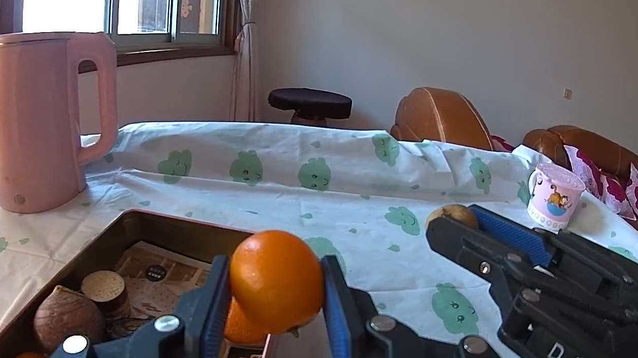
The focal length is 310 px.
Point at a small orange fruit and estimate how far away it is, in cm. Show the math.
Pixel: (277, 277)
Endpoints: (232, 290), (322, 273)
Apparent span = sqrt((322 - 232)^2 + (290 - 273)^2) = 92 px
True span ≈ 3.2 cm
Distance = focal length * true span / apparent span = 310 * 3.2 / 92 = 10.8 cm
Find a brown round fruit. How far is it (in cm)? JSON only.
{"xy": [461, 213], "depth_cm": 13.7}
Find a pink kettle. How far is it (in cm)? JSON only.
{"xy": [32, 98], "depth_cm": 26.3}
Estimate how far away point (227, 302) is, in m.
0.101
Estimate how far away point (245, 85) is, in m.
2.294
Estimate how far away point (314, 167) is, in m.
0.419
